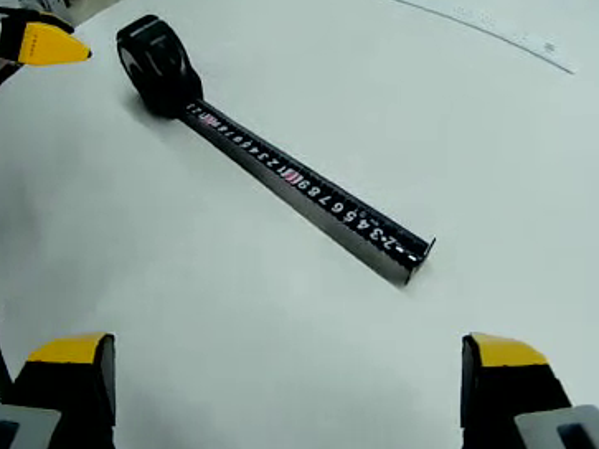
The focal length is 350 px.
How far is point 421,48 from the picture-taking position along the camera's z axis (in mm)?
319

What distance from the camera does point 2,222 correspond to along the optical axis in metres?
0.25

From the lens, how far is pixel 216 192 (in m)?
0.25

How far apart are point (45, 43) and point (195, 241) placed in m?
0.17

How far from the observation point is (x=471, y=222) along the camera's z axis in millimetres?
215

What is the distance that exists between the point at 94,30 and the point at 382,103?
1.646 feet

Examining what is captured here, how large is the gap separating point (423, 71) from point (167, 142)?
24.6 cm

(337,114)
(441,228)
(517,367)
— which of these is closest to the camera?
(517,367)

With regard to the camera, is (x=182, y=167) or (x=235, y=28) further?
(x=235, y=28)

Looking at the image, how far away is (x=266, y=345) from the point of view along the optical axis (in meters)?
0.19

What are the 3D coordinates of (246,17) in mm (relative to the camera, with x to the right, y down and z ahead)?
(-66, -263, 388)

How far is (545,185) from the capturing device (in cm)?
22.0

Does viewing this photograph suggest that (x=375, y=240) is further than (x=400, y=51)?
No

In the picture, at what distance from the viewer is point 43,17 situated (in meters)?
0.17

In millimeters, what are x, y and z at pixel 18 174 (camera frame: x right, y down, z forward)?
(-301, -43, 286)

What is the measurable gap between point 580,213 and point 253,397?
25.6 cm

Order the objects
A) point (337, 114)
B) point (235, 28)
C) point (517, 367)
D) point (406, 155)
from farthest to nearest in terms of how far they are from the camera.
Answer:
point (235, 28), point (337, 114), point (406, 155), point (517, 367)

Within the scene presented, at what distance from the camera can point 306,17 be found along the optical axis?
0.37m

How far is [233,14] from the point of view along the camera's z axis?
399mm

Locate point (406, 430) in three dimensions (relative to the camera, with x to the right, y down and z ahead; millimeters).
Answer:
(57, 110, 157)

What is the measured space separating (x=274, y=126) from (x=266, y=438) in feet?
0.74

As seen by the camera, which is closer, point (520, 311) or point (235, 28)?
point (520, 311)

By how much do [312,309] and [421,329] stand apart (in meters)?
0.06
